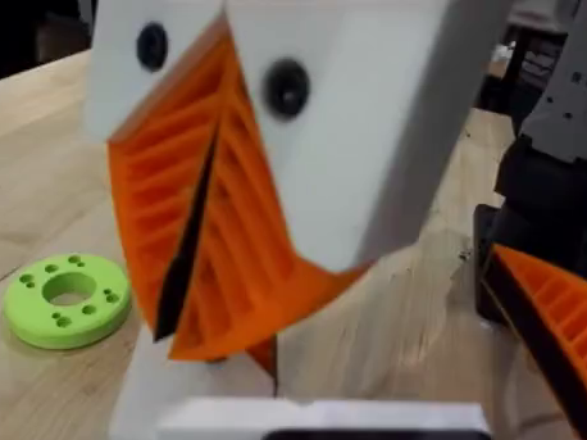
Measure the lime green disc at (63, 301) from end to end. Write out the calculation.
True size ≈ 8.6 cm
Endpoints: (4, 301), (127, 301)
Size in the image = 127 - 4 = 123 px
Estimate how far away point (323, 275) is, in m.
0.105
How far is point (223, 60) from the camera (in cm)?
12.0
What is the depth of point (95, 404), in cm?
30.5
